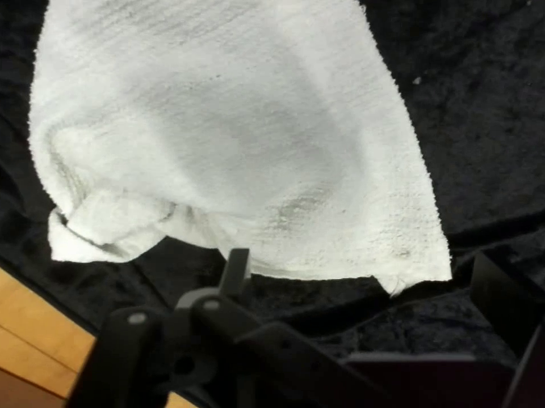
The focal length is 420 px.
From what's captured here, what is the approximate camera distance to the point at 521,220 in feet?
0.987

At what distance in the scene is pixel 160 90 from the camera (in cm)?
21.6

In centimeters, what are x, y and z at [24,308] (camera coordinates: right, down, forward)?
(-16.7, 7.1, 28.6)

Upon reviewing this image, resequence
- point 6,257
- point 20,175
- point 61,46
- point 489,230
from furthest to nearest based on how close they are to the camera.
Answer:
point 489,230
point 6,257
point 20,175
point 61,46

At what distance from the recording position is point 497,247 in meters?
0.308

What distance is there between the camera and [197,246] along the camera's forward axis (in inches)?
10.94

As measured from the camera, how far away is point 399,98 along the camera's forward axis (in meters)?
0.247

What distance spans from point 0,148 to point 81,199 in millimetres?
50

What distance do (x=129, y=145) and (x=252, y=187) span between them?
7.1 centimetres

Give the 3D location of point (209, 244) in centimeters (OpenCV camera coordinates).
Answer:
(-3.8, 2.5, 25.7)

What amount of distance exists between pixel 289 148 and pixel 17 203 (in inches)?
6.28

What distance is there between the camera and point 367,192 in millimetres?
268

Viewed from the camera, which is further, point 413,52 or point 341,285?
point 341,285

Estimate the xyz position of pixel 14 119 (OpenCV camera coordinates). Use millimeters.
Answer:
(-139, -46, 229)

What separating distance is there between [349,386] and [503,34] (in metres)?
0.250

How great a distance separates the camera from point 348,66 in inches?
9.21

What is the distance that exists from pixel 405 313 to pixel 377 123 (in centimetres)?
16.1

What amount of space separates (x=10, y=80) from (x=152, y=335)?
0.615 ft

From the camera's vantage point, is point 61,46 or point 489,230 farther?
point 489,230

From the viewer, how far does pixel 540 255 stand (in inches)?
12.47

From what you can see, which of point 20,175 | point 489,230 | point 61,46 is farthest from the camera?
point 489,230

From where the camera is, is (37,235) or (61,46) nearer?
(61,46)

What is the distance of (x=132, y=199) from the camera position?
234mm
